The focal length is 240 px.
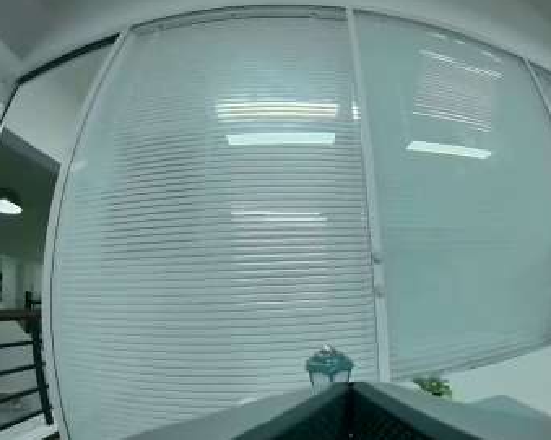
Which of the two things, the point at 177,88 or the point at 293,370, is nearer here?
the point at 293,370

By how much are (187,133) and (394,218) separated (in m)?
0.716

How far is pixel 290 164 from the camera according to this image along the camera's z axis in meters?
0.754

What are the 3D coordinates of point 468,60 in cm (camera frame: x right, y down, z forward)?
(85.0, -81.2, 85.0)

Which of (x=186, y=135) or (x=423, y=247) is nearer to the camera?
(x=423, y=247)

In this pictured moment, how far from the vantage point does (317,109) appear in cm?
80.8

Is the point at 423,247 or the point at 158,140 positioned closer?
the point at 423,247

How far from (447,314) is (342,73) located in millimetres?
923

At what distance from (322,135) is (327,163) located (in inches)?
4.06

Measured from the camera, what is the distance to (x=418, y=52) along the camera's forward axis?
0.867 m

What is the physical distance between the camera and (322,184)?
0.725 m

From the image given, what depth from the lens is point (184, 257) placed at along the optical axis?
0.700m

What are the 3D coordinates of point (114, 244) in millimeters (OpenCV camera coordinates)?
(-499, 61, 732)

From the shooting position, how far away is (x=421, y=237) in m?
0.644

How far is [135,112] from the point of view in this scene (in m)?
0.883

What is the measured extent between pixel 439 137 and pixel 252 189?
66.9 cm

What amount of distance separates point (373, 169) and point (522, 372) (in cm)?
75.2

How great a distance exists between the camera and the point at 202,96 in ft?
2.857

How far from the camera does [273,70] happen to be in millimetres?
883

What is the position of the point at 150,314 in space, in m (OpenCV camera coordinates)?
(-0.364, 0.252, 0.659)

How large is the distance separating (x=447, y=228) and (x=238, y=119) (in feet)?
2.521
